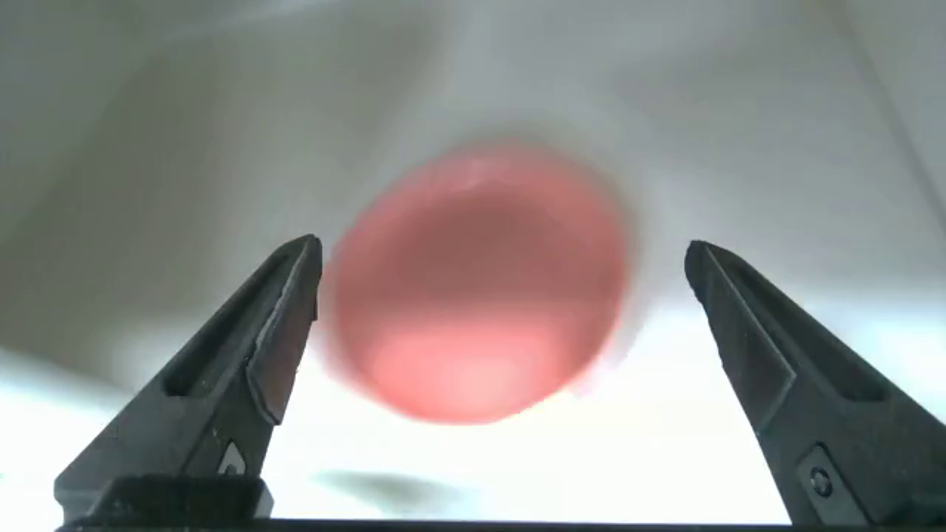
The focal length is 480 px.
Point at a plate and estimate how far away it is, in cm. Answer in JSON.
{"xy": [481, 281], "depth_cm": 29.5}
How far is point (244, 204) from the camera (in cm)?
41.4
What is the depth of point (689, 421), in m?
0.214
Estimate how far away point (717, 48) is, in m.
0.341
